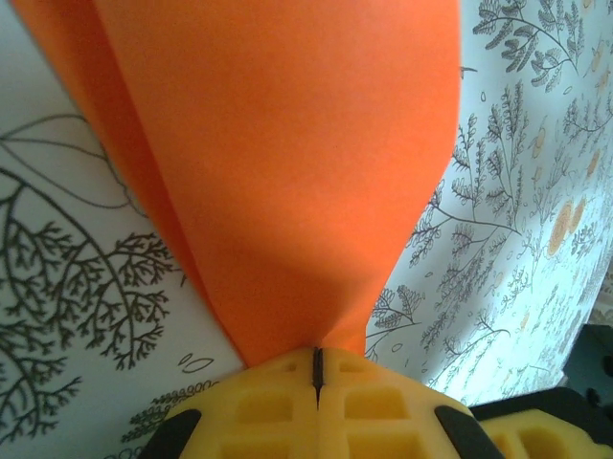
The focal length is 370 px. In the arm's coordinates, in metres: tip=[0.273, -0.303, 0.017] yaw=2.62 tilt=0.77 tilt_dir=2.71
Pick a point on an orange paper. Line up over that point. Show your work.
Orange paper: at (280, 131)
Where the gripper would land: (309, 361)
Error right in the picture: about -0.008 m
Error up in the picture: about 0.058 m
Picture right, in the arm's axes = (cos(yaw), sin(yaw)) = (cos(2.62), sin(2.62)) = (-0.867, 0.498)
Picture up, in the arm's axes = (-sin(yaw), cos(yaw)) = (-0.498, -0.867)
Move = error right * picture right + error up * picture up = -0.008 * (-0.867, 0.498) + 0.058 * (-0.498, -0.867) = (-0.022, -0.054) m
Goal = tip + move = (0.273, -0.303) + (-0.022, -0.054) = (0.251, -0.357) m
Distance to move = sqrt((-0.022)^2 + (-0.054)^2) = 0.058 m
Lined up to begin with (within 0.02 m)? 0.058 >= 0.02, so no
